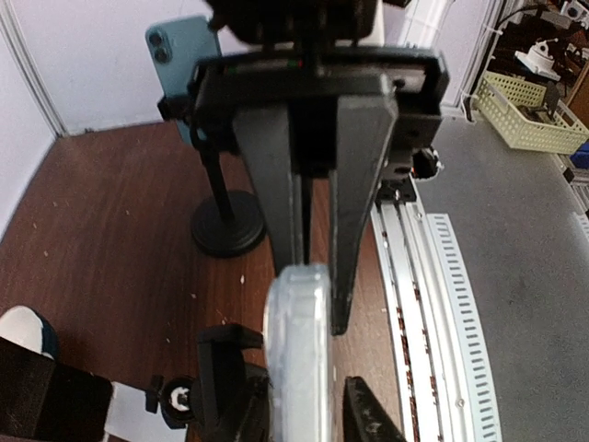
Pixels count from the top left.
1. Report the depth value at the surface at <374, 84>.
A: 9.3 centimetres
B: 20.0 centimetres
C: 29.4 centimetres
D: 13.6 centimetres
A: 9.3 centimetres
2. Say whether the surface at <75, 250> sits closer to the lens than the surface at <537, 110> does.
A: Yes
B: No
A: Yes
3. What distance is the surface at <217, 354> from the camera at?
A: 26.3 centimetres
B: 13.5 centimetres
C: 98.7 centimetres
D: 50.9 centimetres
B: 13.5 centimetres
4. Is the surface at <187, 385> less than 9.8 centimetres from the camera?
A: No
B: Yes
A: No
